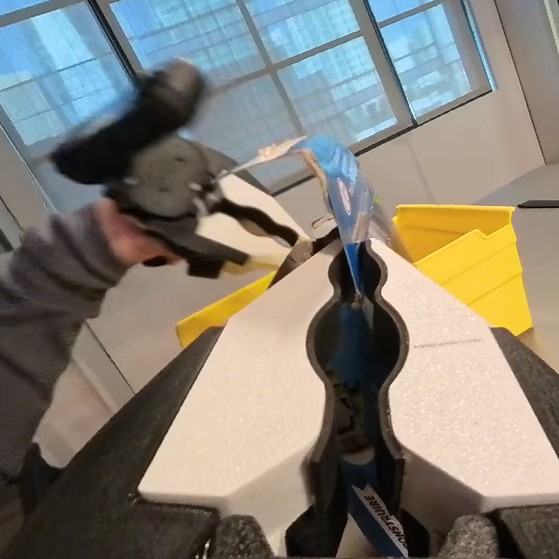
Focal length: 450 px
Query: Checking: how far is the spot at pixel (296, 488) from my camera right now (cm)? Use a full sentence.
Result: The spot at pixel (296, 488) appears at a camera distance of 7.0 cm.
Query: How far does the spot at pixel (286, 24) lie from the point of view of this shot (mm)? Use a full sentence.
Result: In camera coordinates, the spot at pixel (286, 24) has a depth of 2917 mm.
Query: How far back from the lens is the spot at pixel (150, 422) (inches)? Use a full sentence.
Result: The distance between the lens and the spot at pixel (150, 422) is 3.2 in.
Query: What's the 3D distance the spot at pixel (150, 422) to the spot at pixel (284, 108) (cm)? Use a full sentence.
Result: The real-world distance between the spot at pixel (150, 422) and the spot at pixel (284, 108) is approximately 310.0 cm.
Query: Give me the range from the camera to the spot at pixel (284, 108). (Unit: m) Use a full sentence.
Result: The distance from the camera to the spot at pixel (284, 108) is 2.972 m.
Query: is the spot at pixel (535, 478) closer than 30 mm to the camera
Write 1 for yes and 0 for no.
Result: 0
